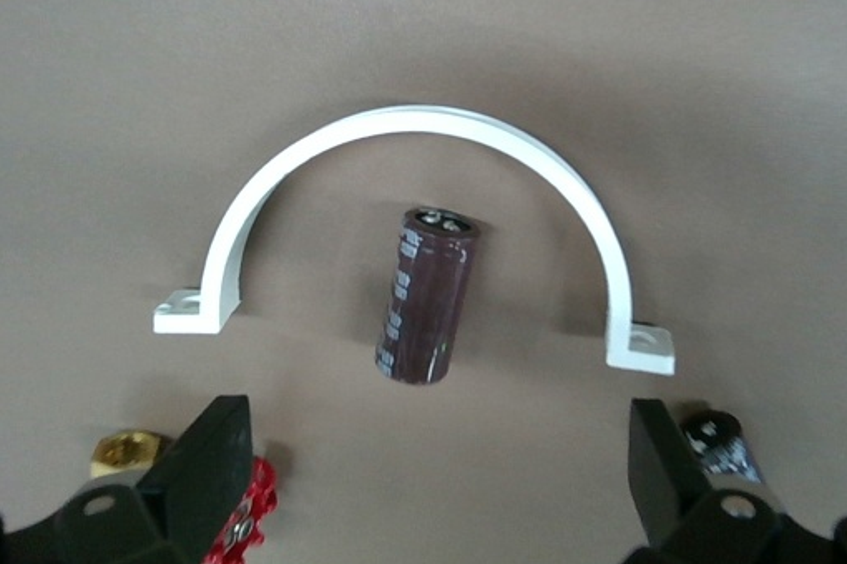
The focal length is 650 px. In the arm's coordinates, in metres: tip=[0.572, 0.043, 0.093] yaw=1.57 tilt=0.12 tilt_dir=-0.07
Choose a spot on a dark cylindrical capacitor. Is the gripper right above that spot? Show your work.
Dark cylindrical capacitor: at (427, 292)
Going straight down, the gripper lands at: (454, 317)
Offset right in the image: about -0.009 m
Offset up in the image: about 0.010 m
Image right, in the arm's axes = (cos(yaw), sin(yaw)) = (cos(1.57), sin(1.57)) = (0.001, 1.000)
Image up, in the arm's axes = (-sin(yaw), cos(yaw)) = (-1.000, 0.001)
Move = offset right * image right + offset up * image up = -0.009 * (0.001, 1.000) + 0.010 * (-1.000, 0.001) = (-0.010, -0.009) m
Goal = tip + move = (0.572, 0.043) + (-0.010, -0.009) = (0.562, 0.034) m
Length of the move = sqrt((-0.010)^2 + (-0.009)^2) = 0.013 m
Lined up (within 0.02 m)? 0.013 < 0.02, so yes
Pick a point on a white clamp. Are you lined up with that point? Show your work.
White clamp: at (434, 120)
Going straight down, the gripper lands at: (454, 317)
Offset right in the image: about -0.005 m
Offset up in the image: about 0.072 m
Image right, in the arm's axes = (cos(yaw), sin(yaw)) = (cos(1.57), sin(1.57)) = (0.001, 1.000)
Image up, in the arm's axes = (-sin(yaw), cos(yaw)) = (-1.000, 0.001)
Move = offset right * image right + offset up * image up = -0.005 * (0.001, 1.000) + 0.072 * (-1.000, 0.001) = (-0.072, -0.005) m
Goal = tip + move = (0.572, 0.043) + (-0.072, -0.005) = (0.500, 0.038) m
Length of the move = sqrt((-0.072)^2 + (-0.005)^2) = 0.072 m
Lined up (within 0.02 m)? 0.072 >= 0.02, so no
